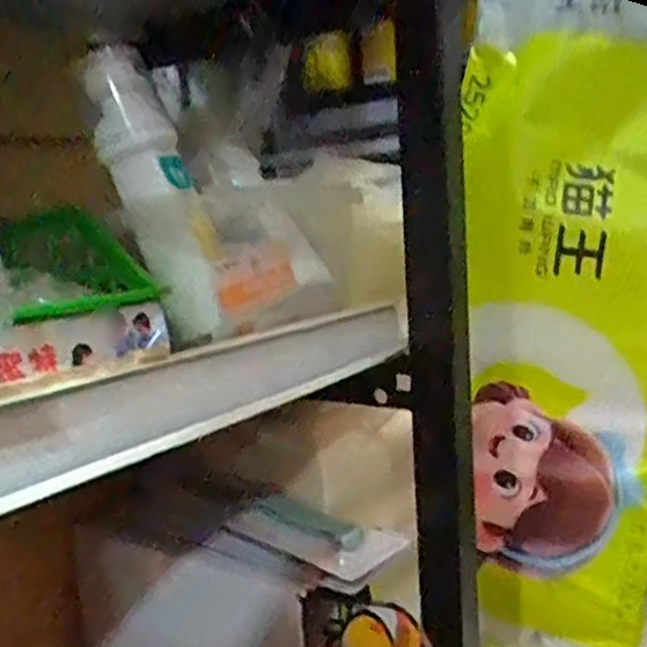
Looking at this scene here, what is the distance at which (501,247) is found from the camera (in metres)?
0.635

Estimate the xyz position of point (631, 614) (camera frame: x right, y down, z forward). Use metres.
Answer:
(0.250, 0.236, 0.621)

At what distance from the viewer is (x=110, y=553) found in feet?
1.993

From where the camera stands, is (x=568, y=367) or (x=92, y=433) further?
(x=568, y=367)

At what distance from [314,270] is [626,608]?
40.6 cm

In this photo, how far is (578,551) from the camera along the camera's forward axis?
645 mm

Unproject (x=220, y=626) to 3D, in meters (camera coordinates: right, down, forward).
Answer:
(-0.072, 0.211, 0.526)

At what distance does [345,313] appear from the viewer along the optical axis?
0.445m

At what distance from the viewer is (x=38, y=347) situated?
291mm

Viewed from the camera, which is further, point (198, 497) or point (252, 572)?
point (198, 497)

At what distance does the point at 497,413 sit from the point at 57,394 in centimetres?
44.1

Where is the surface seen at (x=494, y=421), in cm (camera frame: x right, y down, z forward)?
(14.7, 8.5, 65.2)

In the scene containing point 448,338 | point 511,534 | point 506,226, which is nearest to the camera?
point 448,338

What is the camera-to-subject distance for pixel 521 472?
2.141ft

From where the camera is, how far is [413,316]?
485 millimetres

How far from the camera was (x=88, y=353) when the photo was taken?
1.019 ft

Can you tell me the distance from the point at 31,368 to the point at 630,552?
0.512 meters

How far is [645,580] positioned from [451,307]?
0.994ft

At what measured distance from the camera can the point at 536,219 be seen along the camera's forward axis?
23.71 inches

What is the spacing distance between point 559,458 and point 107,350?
1.453 feet

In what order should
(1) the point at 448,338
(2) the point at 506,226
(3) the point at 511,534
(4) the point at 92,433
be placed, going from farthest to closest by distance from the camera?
(3) the point at 511,534, (2) the point at 506,226, (1) the point at 448,338, (4) the point at 92,433

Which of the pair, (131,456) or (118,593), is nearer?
(131,456)
